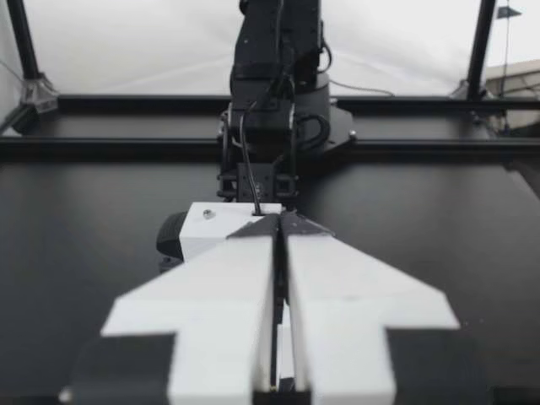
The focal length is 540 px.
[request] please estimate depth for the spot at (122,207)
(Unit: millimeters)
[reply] The range from the camera to the spot at (122,207) is 651 mm.
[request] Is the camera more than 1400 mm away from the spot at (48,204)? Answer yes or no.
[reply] No
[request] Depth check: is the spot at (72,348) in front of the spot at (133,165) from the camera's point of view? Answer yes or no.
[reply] Yes
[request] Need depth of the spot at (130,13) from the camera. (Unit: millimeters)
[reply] In camera coordinates, the spot at (130,13) has a depth of 1020 mm.
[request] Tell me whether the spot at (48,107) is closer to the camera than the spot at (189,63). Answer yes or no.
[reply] Yes
